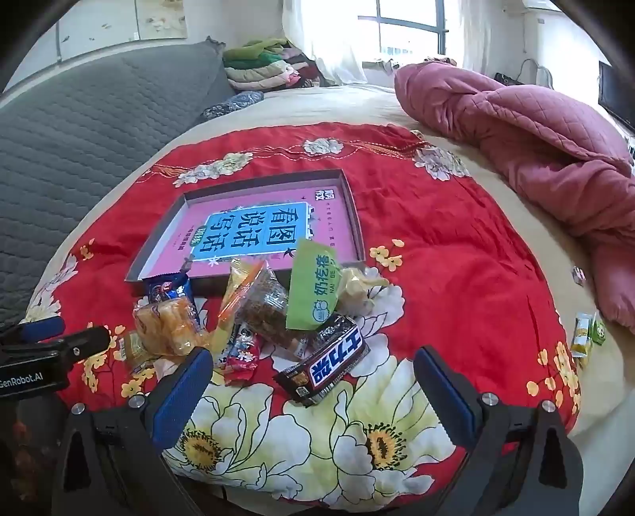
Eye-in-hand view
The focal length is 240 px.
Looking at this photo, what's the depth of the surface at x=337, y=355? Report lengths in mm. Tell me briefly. 180 millimeters.
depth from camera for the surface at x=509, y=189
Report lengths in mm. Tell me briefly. Around 400 millimeters.
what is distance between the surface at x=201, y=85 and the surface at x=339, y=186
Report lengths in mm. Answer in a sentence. It's about 1383 millimeters.
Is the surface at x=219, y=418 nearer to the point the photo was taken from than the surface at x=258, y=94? Yep.
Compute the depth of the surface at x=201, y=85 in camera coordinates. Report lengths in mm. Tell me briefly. About 1004 millimeters.
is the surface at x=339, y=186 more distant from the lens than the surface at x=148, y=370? Yep.
